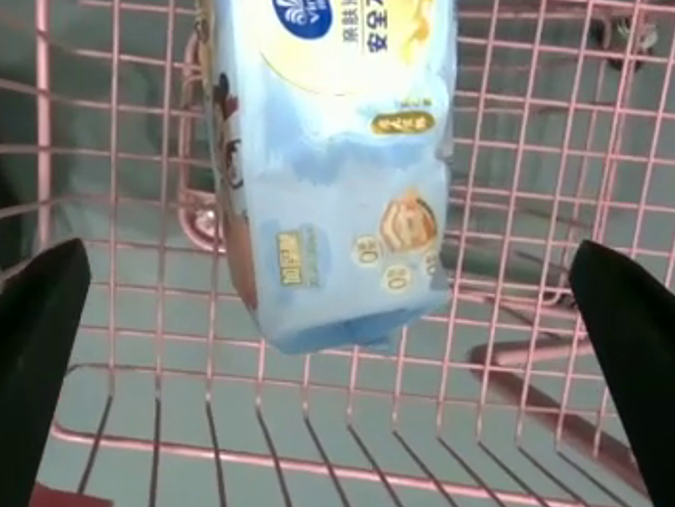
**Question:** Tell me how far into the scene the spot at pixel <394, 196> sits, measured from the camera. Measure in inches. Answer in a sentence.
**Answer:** The spot at pixel <394, 196> is at a depth of 8.3 inches.

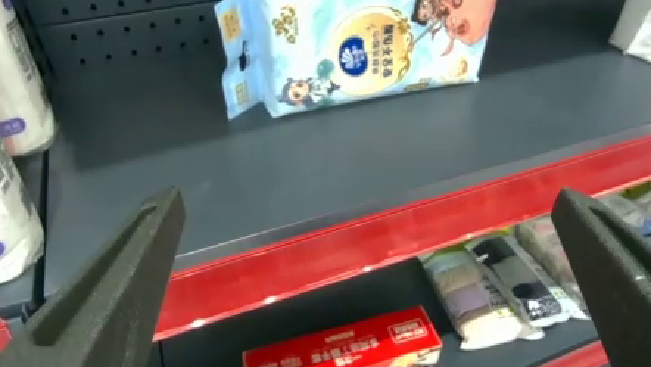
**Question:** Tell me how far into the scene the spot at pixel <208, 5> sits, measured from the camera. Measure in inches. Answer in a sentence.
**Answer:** The spot at pixel <208, 5> is at a depth of 20.6 inches.

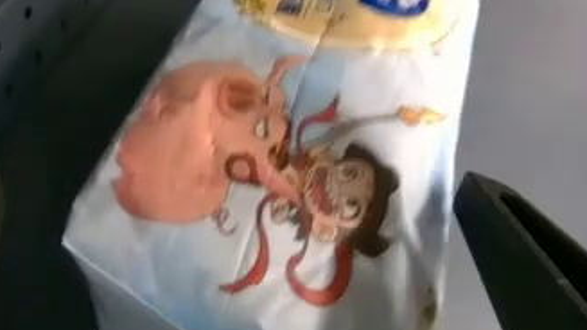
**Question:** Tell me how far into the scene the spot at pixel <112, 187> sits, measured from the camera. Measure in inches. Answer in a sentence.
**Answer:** The spot at pixel <112, 187> is at a depth of 4.8 inches.

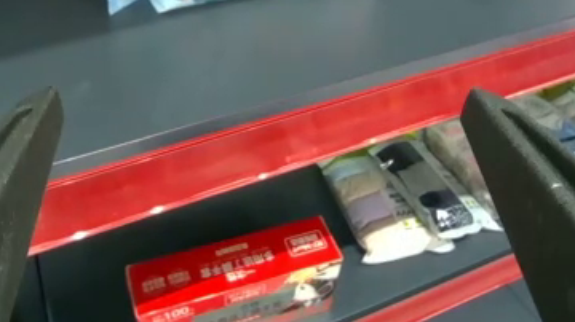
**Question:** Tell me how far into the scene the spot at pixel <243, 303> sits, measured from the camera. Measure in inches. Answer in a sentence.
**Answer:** The spot at pixel <243, 303> is at a depth of 24.0 inches.

